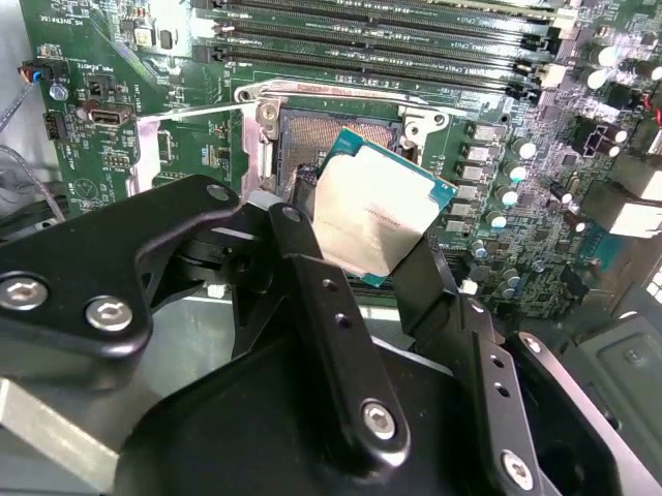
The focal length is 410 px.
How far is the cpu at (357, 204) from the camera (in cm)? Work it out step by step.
True size ~ 4.4 cm
Opposite edges: (316, 182), (419, 238)
Size in pixels = sqrt((419 - 316)**2 + (238 - 182)**2) = 117 px
Distance from the camera = focal length * true size / size in pixels = 410 * 4.4 / 117 = 15.4 cm
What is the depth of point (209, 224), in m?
0.100
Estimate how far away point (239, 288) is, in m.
0.113
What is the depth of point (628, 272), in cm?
21.8
